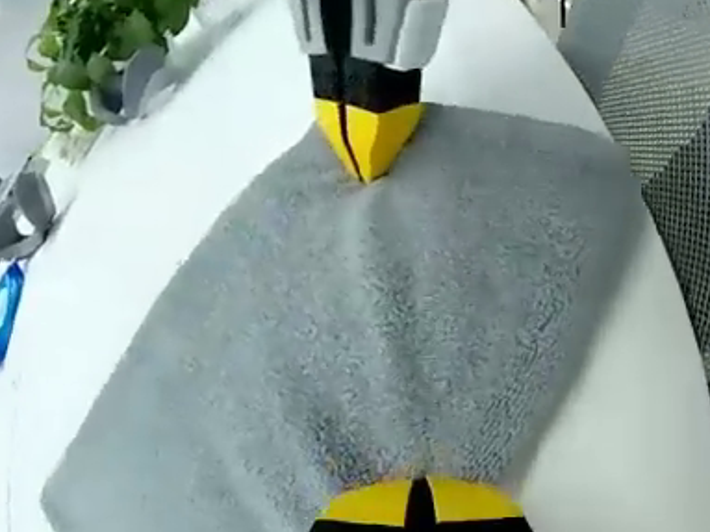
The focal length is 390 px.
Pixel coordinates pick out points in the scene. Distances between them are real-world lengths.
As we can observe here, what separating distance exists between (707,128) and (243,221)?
0.766 ft

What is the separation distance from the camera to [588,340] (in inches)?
4.59

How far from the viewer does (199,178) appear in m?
0.29

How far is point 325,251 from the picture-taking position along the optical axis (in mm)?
172

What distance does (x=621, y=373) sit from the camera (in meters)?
0.11

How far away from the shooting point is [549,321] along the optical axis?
0.398 ft

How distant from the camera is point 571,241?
13.2 cm

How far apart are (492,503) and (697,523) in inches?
3.11

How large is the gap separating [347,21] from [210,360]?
16.2 cm

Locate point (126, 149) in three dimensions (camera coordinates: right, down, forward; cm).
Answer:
(-31.6, -16.0, 45.1)

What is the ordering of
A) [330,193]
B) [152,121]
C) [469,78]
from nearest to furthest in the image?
[330,193], [469,78], [152,121]

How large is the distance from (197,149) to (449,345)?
0.29 metres

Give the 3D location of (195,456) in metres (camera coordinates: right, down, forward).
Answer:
(-0.074, 0.080, 0.148)

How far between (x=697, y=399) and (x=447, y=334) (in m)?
0.10

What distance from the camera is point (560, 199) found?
14.2cm

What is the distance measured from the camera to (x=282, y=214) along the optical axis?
197mm

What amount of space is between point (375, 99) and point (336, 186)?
2.12 inches

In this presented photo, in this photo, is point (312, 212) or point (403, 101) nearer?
point (403, 101)

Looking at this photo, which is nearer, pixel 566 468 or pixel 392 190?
pixel 566 468

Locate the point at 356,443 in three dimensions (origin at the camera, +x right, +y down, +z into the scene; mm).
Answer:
(-1, 60, 124)

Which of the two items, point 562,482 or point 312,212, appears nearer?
point 562,482

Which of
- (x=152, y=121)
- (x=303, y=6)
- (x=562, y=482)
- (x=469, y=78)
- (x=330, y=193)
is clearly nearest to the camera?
(x=562, y=482)

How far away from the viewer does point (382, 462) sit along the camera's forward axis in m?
0.12
